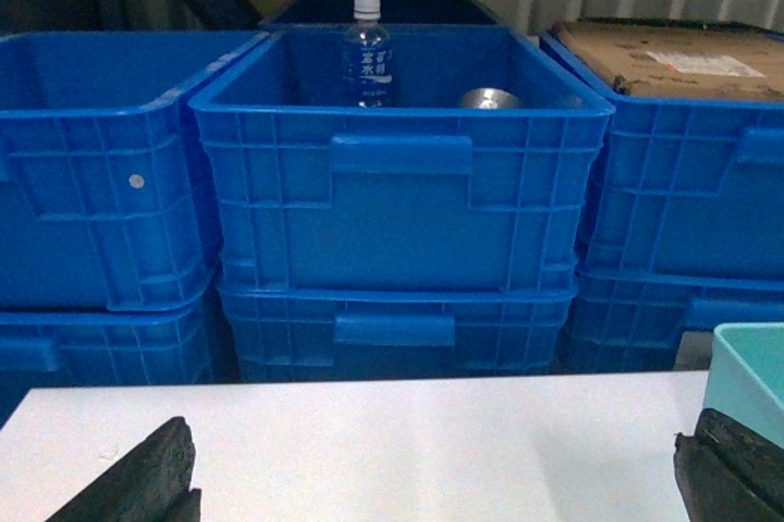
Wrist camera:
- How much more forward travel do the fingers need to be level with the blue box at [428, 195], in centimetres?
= 36.8
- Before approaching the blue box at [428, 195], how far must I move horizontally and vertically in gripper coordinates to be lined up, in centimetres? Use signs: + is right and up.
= 2.3, -10.7
